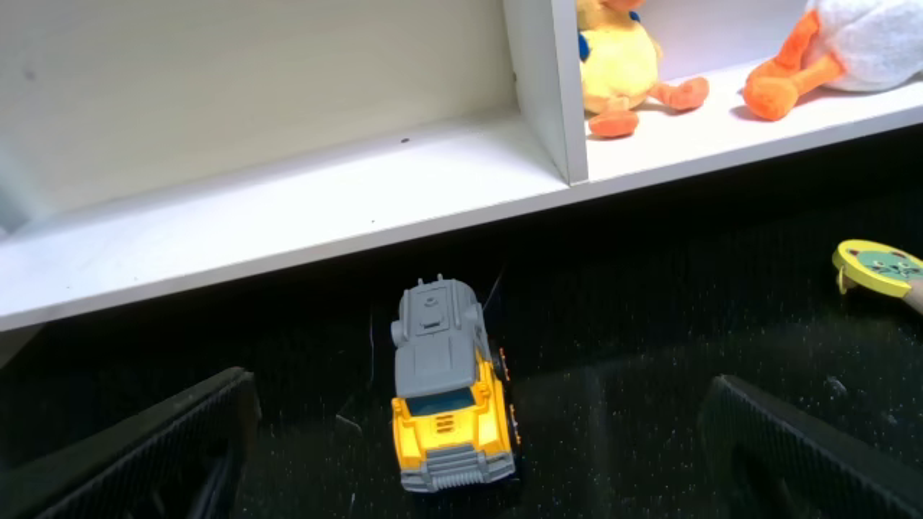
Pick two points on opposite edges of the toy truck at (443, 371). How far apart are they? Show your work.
True span ≈ 10.8 cm
Opposite edges: (428, 285), (465, 485)
Apparent span = √((465 - 428)² + (485 - 285)²) = 203 px
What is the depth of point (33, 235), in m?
0.44
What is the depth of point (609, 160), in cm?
30.3
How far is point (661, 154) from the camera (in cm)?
29.2
